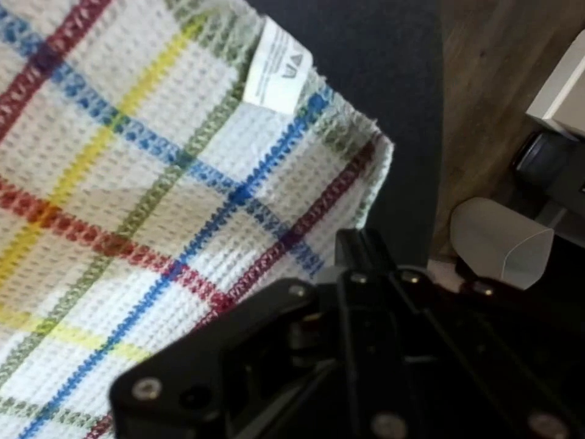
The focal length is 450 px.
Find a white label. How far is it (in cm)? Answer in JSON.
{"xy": [278, 67], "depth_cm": 17.0}
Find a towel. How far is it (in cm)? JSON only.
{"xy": [89, 201], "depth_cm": 16.0}
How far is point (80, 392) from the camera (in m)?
0.19
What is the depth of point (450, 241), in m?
1.49
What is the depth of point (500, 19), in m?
1.14
